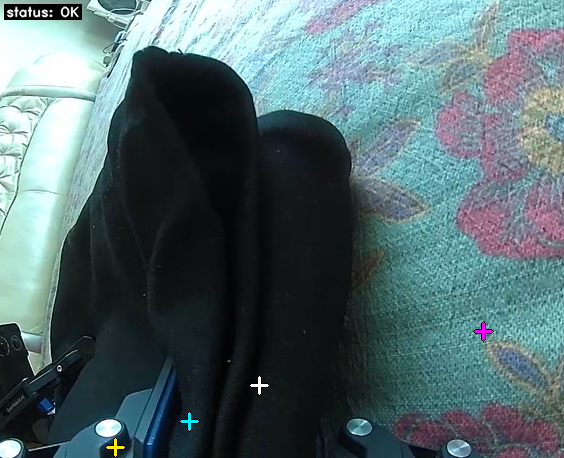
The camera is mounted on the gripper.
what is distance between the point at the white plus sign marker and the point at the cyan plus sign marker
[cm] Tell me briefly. It's about 2.2 cm.
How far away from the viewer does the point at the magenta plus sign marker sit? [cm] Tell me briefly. 7.2 cm, roughly.
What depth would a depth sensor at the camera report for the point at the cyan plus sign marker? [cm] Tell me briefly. Maybe 7.6 cm.
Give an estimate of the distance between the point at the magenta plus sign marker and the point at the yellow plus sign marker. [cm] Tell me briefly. It's about 9.6 cm.
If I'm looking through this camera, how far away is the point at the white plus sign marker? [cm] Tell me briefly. That's 8.0 cm.
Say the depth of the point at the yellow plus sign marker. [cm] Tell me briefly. Roughly 6.1 cm from the viewpoint.
